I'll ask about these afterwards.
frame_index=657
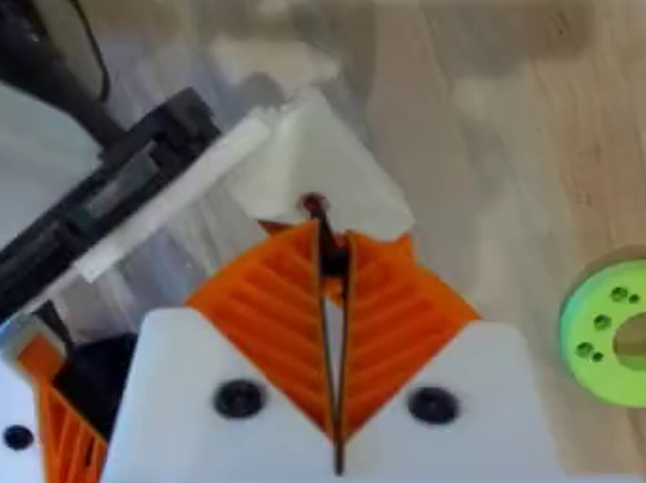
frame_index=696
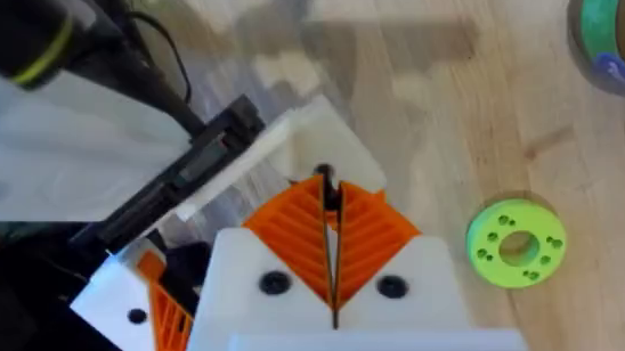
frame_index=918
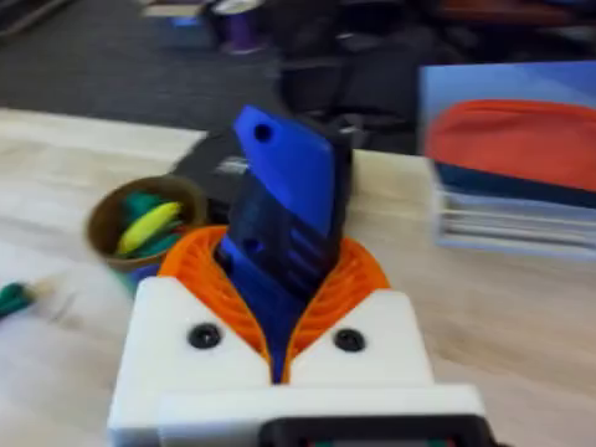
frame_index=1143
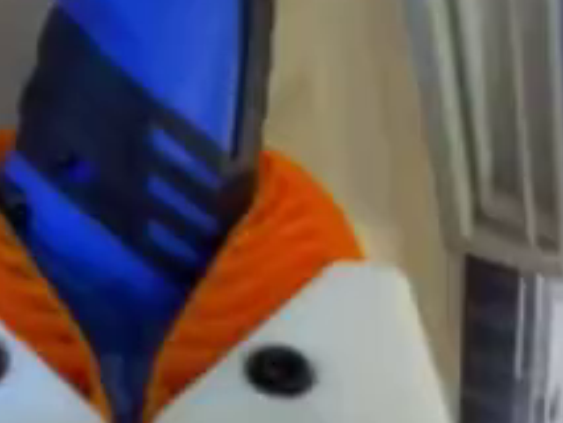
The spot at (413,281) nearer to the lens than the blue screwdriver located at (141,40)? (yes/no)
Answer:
no
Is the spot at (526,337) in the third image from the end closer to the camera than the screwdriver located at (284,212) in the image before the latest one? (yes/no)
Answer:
no
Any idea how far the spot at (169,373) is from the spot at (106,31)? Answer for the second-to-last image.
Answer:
4.31 metres
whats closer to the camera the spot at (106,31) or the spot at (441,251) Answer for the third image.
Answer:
the spot at (441,251)
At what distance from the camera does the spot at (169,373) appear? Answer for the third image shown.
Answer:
0.09 metres
